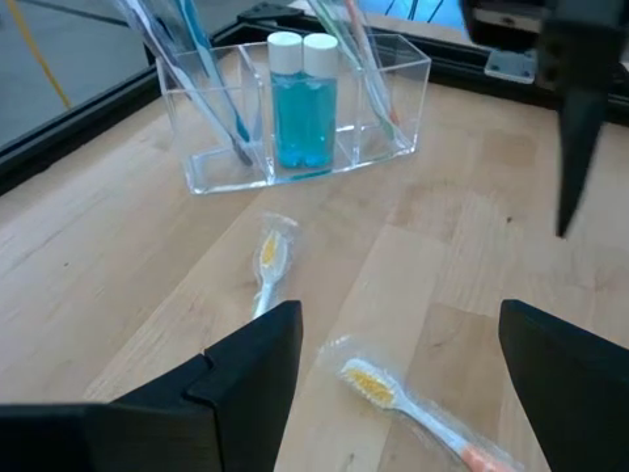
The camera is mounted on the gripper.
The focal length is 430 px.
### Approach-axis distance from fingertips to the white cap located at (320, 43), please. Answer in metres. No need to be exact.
0.21

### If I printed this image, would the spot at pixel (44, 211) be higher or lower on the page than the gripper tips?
higher

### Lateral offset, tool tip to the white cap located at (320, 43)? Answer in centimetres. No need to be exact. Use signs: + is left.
4

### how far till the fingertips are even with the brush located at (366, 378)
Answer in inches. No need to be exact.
3

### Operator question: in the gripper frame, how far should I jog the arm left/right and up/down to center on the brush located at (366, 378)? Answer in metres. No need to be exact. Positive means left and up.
(0.01, -0.07)

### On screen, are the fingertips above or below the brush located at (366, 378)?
above

